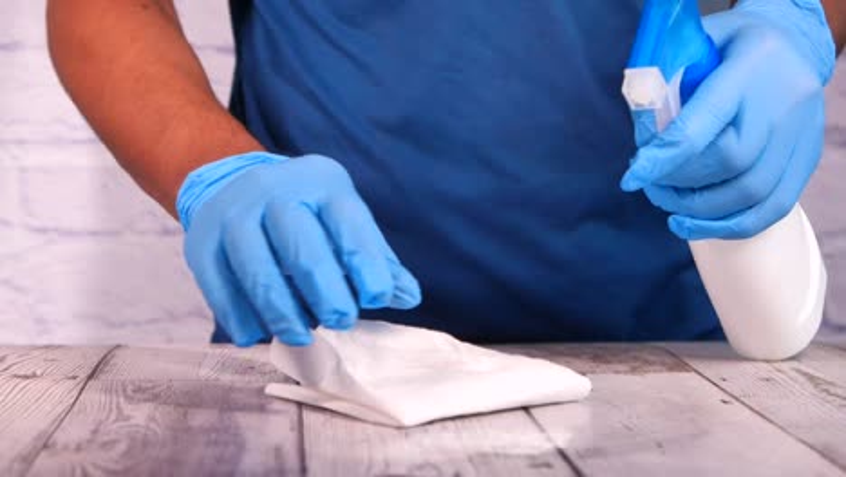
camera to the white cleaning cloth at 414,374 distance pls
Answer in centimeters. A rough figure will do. 135cm
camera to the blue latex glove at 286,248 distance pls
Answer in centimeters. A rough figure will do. 126cm
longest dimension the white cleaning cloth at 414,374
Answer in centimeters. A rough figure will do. 21cm
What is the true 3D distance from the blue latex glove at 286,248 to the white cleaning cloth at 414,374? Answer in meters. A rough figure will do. 0.15m
